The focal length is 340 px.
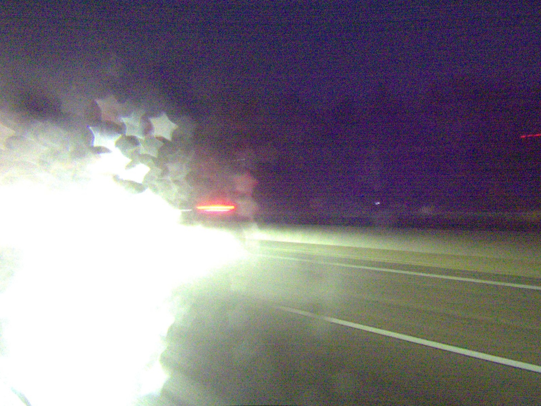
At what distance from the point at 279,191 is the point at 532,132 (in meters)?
25.6

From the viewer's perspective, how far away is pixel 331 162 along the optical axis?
36.6m

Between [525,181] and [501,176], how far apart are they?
165cm

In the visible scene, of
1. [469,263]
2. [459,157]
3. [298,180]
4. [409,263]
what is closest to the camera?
[469,263]

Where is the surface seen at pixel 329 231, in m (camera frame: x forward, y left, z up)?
(10.51, -1.83, -0.86)

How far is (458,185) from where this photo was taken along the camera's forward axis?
3312 cm

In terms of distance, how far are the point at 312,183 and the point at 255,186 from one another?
745 centimetres

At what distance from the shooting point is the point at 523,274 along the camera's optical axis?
727 centimetres

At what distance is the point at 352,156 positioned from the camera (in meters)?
33.4

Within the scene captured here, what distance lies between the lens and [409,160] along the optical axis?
117 ft

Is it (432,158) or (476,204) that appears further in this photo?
(432,158)

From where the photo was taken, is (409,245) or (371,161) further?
(371,161)

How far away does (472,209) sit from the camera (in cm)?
2837

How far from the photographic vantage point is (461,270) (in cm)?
793

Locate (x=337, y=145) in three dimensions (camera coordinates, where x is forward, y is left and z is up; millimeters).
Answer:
(36063, -7192, 5982)

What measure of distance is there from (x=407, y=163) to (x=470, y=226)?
27601mm

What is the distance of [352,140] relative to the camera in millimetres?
33276

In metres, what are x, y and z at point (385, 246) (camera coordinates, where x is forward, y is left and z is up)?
(9.42, -3.18, -1.18)

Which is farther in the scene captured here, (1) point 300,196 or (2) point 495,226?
(1) point 300,196

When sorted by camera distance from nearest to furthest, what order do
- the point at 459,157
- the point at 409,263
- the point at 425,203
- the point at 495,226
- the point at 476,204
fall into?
1. the point at 409,263
2. the point at 495,226
3. the point at 476,204
4. the point at 425,203
5. the point at 459,157

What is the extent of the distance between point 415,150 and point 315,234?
87.1 ft

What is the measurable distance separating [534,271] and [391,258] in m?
3.00

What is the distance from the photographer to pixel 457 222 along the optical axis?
1029 cm
